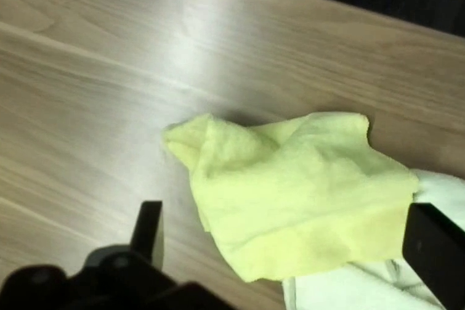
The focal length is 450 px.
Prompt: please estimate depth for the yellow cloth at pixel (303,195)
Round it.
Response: 0.32 meters

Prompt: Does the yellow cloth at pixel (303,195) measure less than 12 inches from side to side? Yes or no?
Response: yes

